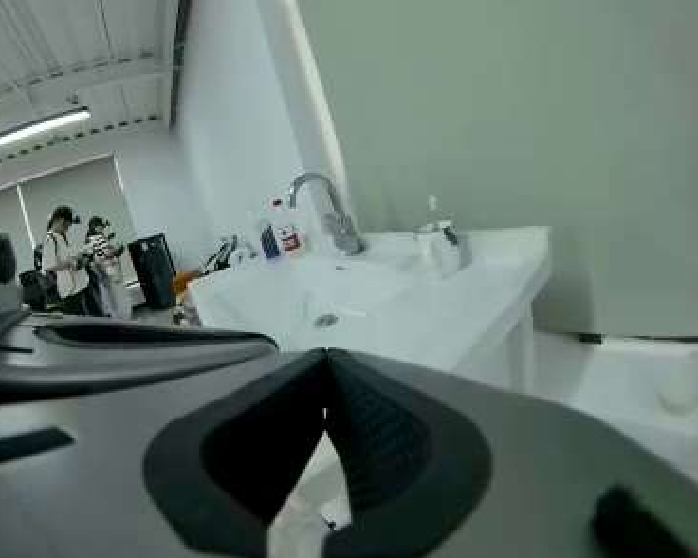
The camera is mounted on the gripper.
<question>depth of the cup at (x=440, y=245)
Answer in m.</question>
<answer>Roughly 0.50 metres</answer>
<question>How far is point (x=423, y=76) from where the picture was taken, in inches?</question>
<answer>Roughly 25 inches</answer>
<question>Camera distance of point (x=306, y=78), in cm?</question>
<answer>Roughly 92 centimetres</answer>
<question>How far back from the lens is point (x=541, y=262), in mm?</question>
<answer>Roughly 408 millimetres</answer>
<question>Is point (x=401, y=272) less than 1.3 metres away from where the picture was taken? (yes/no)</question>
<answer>Yes</answer>
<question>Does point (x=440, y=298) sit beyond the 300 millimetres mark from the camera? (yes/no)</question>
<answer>Yes</answer>
